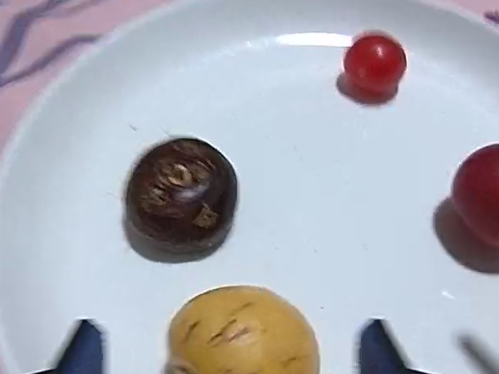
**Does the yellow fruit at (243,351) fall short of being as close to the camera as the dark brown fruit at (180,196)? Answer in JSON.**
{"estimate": "no"}

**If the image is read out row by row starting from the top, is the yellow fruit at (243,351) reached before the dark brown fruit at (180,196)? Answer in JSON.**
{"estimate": "no"}

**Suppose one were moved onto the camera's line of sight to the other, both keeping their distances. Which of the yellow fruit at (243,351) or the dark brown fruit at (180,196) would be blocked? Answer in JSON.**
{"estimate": "the dark brown fruit"}

